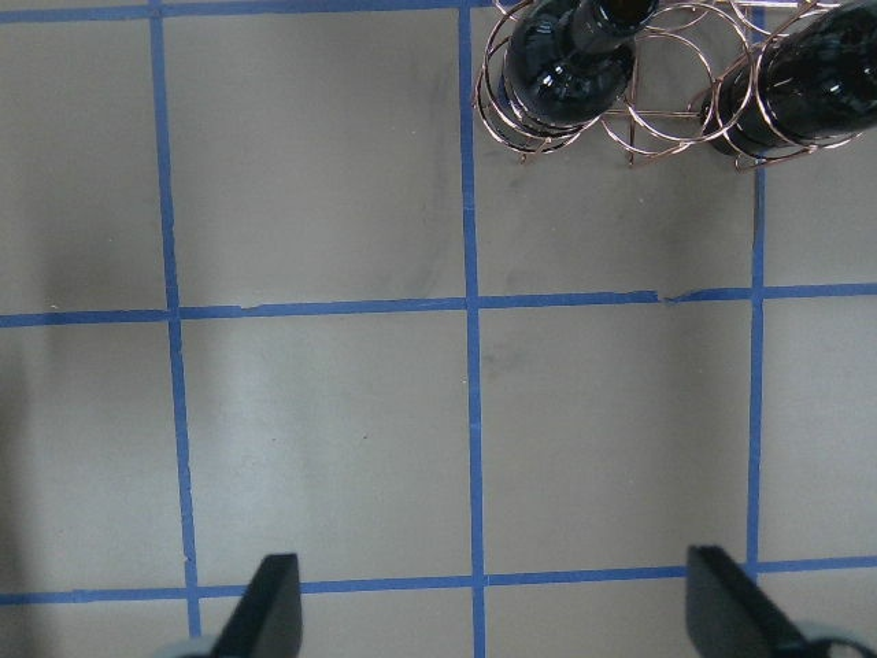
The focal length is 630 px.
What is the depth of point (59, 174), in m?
0.505
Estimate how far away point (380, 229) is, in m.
0.515
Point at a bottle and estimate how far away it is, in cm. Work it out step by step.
Pixel: (567, 67)
Edge pixels: (512, 36), (629, 78)
Span in the image = sqrt((629 - 512)**2 + (78 - 36)**2) = 124 px
True span ~ 6.9 cm
Depth = focal length * true span / span in the image = 630 * 6.9 / 124 = 35.1 cm
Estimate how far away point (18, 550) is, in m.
0.535
